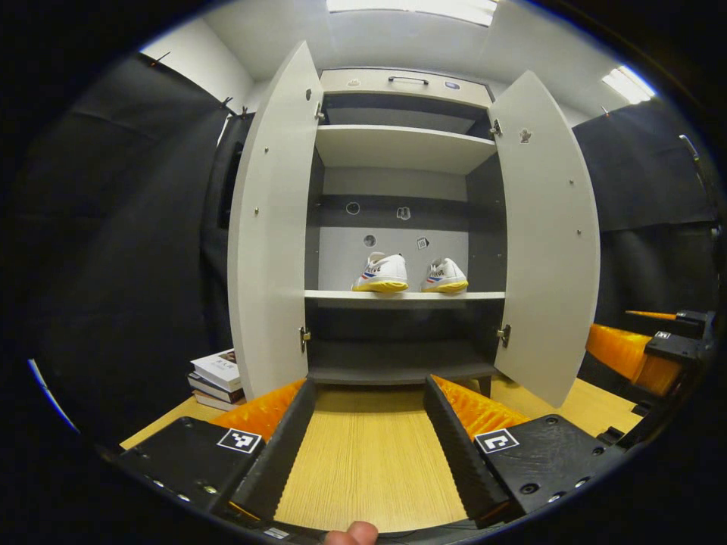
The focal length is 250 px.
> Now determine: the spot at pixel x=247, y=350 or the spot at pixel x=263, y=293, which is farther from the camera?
spot at pixel x=263, y=293
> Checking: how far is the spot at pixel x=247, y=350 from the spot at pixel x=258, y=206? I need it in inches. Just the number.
8.5
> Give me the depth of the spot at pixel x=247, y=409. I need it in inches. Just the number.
3.8
